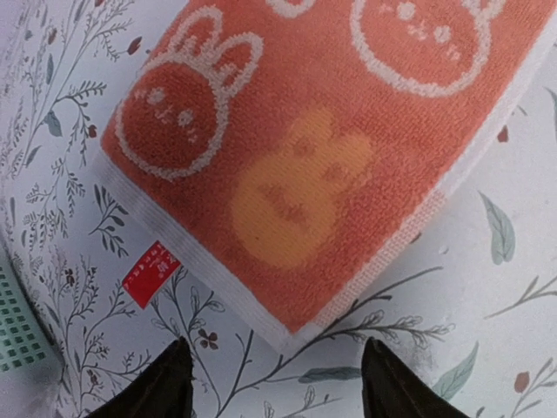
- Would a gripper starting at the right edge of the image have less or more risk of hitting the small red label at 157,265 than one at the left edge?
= less
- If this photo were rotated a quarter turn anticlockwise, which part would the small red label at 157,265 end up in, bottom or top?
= bottom
